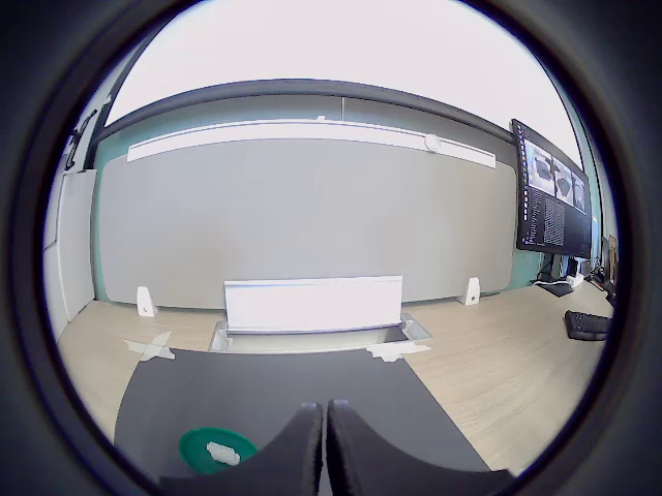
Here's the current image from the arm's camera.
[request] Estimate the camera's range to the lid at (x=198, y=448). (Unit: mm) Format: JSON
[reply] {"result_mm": 168}
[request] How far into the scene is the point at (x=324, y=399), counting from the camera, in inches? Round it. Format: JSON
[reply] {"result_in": 12}
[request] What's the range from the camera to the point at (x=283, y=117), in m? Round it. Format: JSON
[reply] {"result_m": 0.45}
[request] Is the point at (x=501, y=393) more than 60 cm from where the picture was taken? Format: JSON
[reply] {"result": false}
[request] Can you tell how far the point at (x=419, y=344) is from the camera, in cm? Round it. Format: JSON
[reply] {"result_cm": 42}
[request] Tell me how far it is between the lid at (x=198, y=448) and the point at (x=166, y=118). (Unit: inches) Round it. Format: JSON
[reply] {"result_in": 22}
